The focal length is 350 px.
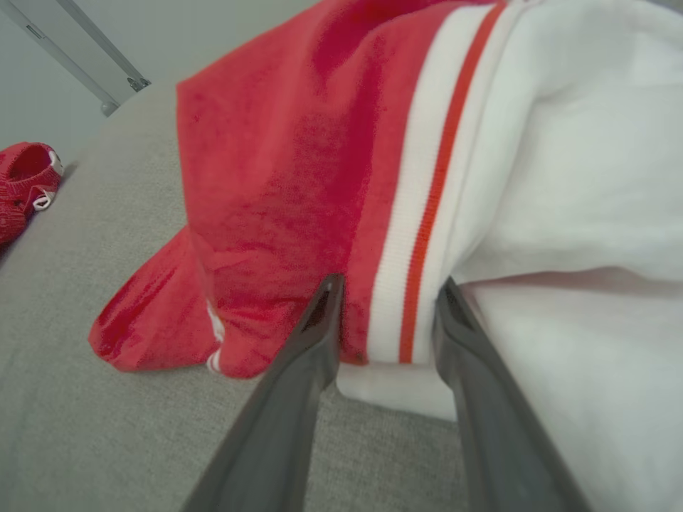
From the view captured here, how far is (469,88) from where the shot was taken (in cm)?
9.4

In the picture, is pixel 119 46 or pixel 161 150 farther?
pixel 119 46

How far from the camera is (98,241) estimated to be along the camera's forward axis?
0.298 metres

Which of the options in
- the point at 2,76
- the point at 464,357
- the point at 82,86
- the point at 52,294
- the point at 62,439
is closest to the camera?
the point at 464,357

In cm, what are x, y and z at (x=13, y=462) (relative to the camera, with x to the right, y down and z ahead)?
(-20.8, 13.1, 22.9)

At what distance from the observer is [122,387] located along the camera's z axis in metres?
0.206

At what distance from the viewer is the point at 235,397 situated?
166 mm

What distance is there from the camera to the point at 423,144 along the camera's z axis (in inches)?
3.91

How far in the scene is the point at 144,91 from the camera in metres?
0.497

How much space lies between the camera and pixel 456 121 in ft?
0.315

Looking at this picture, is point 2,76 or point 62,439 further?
point 2,76

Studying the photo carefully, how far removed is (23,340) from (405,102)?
0.336m

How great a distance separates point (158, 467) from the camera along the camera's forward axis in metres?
0.170

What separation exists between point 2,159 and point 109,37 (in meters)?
0.713

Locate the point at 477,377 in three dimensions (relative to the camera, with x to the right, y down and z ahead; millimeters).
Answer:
(30, 26, 74)

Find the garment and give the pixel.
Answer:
(287,178)

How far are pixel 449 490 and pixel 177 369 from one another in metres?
0.146

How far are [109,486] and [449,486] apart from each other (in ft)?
0.555
